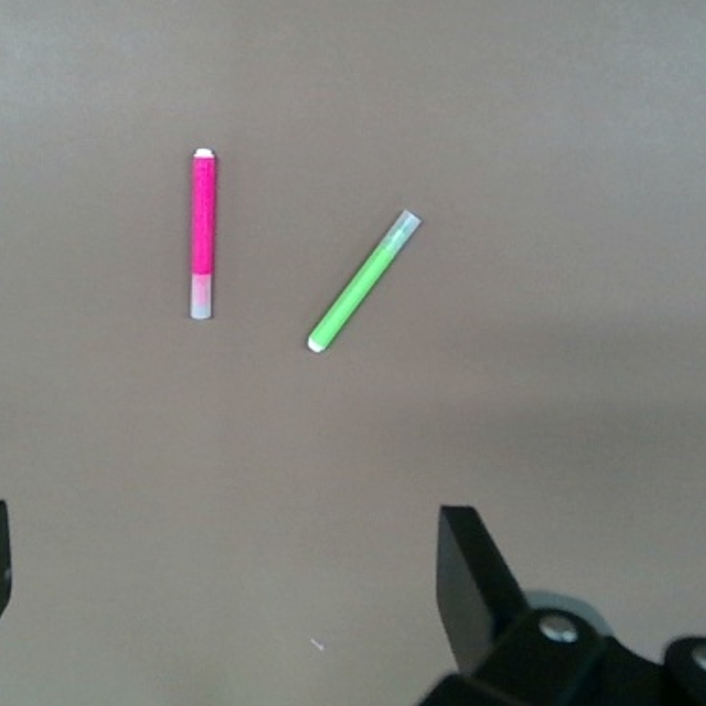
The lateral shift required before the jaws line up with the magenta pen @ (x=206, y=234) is 43 mm left.
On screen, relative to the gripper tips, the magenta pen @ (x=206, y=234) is higher.
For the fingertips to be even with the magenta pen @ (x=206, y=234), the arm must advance 416 mm.
